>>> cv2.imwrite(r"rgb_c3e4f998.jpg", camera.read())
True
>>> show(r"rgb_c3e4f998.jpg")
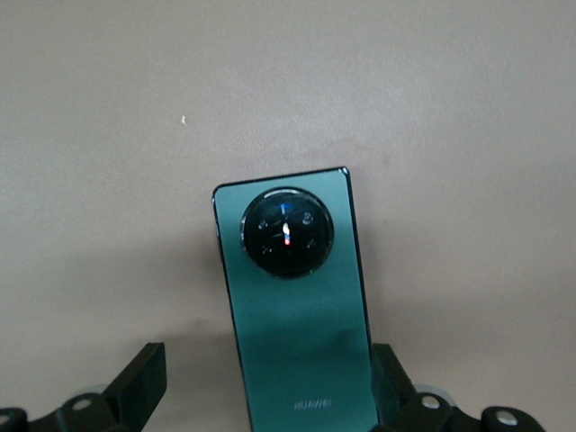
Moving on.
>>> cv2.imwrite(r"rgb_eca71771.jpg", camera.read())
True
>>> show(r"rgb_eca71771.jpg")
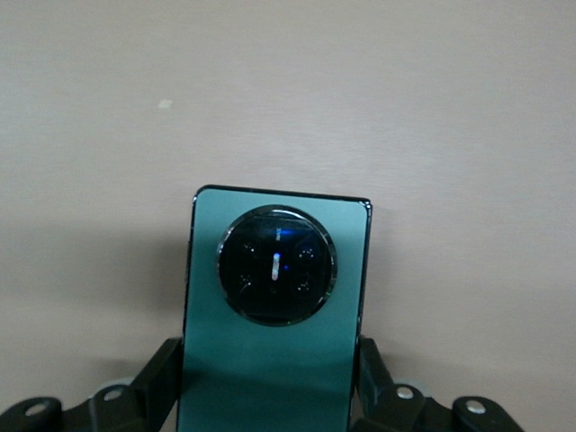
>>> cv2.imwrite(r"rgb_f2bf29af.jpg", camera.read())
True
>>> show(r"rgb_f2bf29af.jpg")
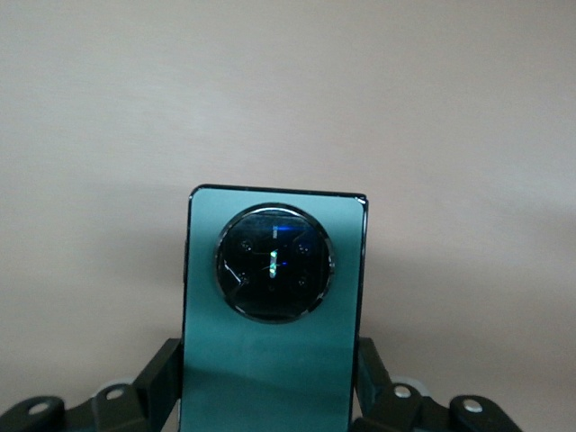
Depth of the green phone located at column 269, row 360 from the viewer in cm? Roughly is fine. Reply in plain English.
13 centimeters, roughly.
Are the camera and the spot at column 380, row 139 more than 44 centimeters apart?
No.
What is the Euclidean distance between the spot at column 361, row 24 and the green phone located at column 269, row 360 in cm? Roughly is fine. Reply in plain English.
Around 20 centimeters.
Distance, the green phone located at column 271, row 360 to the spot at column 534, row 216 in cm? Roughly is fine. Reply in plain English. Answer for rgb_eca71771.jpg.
I get 13 centimeters.
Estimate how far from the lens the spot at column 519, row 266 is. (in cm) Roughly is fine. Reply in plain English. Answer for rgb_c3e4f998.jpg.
19 centimeters or so.
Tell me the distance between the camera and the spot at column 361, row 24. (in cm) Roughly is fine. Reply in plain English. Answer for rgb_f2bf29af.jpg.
Depth: 21 centimeters.
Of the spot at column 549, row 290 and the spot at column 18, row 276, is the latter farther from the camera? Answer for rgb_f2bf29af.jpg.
No.
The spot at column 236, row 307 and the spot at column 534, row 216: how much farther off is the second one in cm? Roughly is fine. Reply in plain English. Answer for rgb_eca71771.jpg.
2 centimeters, approximately.
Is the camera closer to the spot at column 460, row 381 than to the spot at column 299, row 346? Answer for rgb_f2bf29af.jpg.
No.
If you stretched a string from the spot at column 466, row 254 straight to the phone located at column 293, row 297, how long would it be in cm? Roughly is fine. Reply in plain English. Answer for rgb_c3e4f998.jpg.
approx 10 centimeters
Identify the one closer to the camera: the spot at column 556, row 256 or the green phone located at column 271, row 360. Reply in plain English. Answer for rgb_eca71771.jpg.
The green phone located at column 271, row 360 sits closer.
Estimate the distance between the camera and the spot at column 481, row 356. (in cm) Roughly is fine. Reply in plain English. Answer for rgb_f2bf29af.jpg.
Around 24 centimeters.
